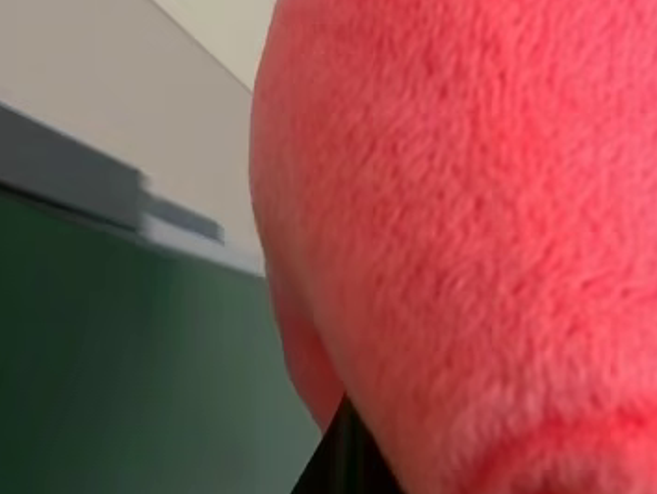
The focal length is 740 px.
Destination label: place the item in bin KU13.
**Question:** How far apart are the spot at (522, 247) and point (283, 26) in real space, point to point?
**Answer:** ~0.035 metres

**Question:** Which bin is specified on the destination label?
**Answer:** The label specifies bin KU13.

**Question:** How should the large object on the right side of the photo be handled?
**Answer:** Grip gently, without snagging the fabric.

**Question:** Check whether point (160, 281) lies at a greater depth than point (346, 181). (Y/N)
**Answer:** Y.

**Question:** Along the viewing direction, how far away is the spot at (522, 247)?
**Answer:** 0.054 metres or so.

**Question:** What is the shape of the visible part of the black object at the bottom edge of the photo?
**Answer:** It tapers upward to a point, like a narrow triangle.

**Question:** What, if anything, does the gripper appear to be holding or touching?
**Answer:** It appears to be in contact with a fuzzy, pinkish-red item.

